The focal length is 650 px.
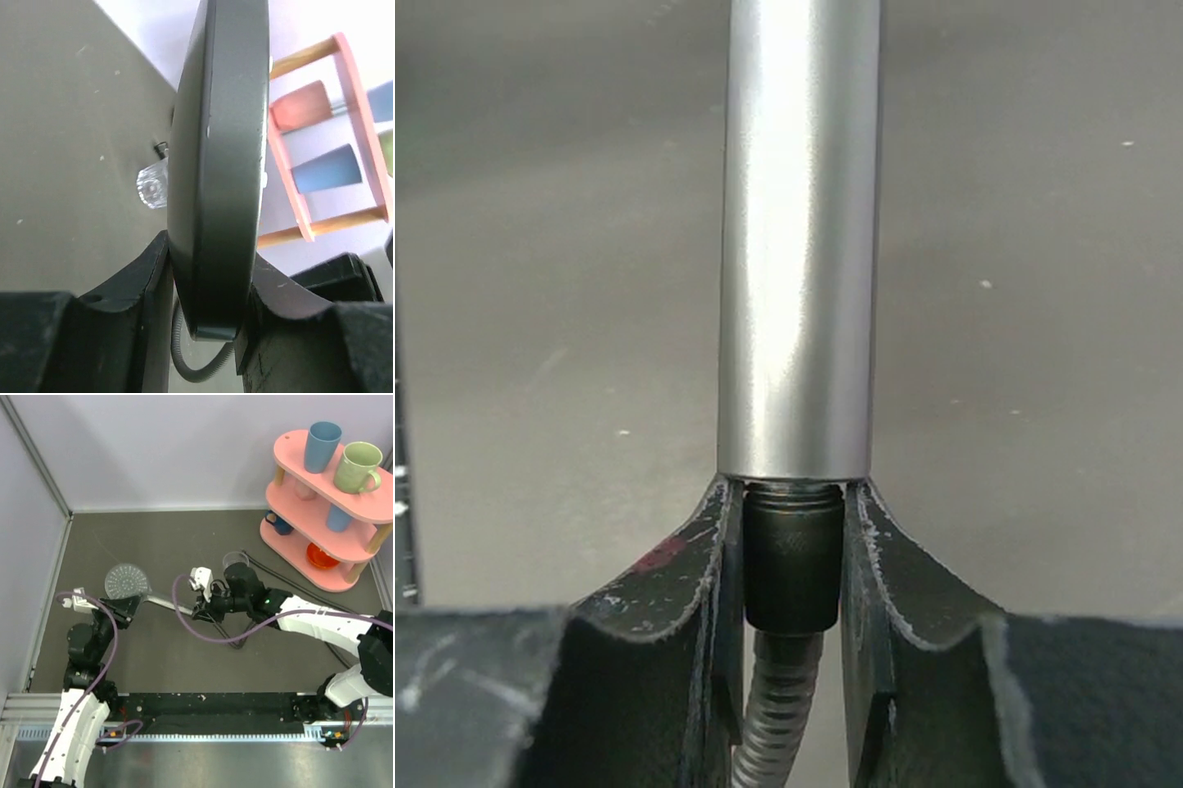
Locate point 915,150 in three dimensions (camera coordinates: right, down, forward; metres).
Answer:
(0.065, -0.124, 0.325)

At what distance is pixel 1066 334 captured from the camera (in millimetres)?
298

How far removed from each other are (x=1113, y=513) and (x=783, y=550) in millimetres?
234

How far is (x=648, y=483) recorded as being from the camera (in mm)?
297

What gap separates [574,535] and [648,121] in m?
0.21

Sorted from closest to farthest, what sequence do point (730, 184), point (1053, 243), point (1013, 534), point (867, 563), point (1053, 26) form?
point (867, 563)
point (730, 184)
point (1013, 534)
point (1053, 243)
point (1053, 26)

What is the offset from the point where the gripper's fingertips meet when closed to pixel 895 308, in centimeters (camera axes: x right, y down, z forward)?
(4.8, -6.3, 15.8)

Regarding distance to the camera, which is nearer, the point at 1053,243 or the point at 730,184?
the point at 730,184

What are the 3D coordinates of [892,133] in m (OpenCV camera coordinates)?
(0.053, -0.134, 0.329)

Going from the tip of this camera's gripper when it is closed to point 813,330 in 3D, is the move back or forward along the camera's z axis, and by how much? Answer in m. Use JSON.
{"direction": "back", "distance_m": 0.023}

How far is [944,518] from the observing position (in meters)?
0.28

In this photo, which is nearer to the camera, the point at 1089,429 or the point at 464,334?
the point at 1089,429

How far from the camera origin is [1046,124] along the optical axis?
324mm

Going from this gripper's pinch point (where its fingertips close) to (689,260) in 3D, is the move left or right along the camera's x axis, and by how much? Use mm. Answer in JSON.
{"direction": "left", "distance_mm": 52}

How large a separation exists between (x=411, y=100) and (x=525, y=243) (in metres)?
0.11

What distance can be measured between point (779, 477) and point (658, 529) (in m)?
0.18

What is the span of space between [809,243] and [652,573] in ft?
0.23

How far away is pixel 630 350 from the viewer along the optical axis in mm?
312

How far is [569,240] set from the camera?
1.074ft

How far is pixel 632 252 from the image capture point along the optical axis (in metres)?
0.32

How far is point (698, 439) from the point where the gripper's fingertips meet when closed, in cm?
15.7

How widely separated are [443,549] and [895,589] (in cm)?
27.8

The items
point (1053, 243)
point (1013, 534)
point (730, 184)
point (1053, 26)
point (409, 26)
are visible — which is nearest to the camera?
point (730, 184)

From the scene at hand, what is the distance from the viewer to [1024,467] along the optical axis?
0.937ft

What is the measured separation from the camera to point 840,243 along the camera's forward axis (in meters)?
0.13

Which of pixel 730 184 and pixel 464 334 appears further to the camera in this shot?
pixel 464 334

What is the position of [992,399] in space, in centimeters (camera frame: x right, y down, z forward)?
(9.4, 0.3, 29.4)
